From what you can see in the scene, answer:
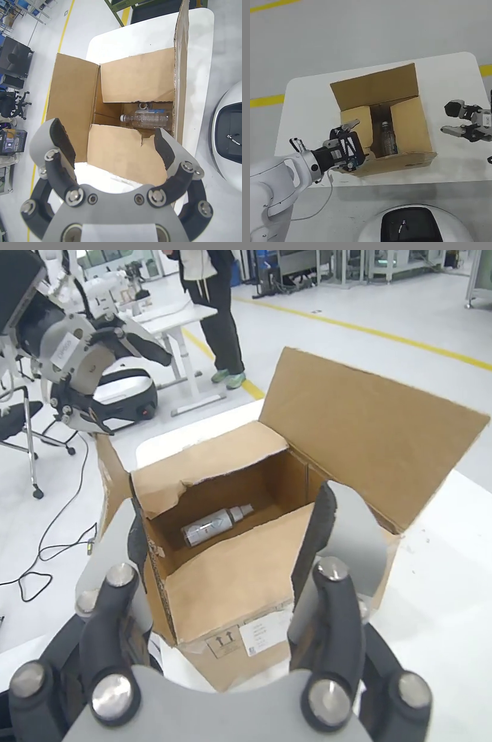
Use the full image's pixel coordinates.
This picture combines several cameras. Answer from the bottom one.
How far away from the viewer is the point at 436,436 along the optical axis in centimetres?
25.5

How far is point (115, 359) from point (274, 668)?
0.409 m

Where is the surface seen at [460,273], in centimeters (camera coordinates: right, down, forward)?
(287.3, -297.3, 376.8)

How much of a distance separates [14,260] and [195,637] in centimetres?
32.4

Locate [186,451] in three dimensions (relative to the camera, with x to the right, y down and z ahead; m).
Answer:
(-0.100, -0.071, 0.462)

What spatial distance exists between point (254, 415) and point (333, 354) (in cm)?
214.4

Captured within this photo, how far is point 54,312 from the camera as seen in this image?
27.5cm

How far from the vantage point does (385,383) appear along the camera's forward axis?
0.991ft

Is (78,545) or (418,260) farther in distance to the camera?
(418,260)

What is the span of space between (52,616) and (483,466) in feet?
6.647

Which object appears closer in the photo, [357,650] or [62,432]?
[357,650]

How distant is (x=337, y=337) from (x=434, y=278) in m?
2.336

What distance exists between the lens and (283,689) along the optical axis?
60 mm

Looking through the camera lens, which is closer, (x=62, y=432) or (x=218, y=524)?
(x=218, y=524)

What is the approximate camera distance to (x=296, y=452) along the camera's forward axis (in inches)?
16.44

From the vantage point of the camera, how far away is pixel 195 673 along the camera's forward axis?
366 mm

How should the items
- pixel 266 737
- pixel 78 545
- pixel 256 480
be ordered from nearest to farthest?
1. pixel 266 737
2. pixel 256 480
3. pixel 78 545

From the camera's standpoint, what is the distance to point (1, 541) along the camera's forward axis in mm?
1512

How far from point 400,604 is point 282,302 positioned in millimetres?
5095

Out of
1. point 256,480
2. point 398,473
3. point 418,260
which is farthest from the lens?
point 418,260

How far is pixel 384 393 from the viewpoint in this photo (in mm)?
301

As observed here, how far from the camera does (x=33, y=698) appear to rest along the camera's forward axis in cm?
5.8

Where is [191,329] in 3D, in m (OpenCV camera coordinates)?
(-0.807, -2.401, 4.118)
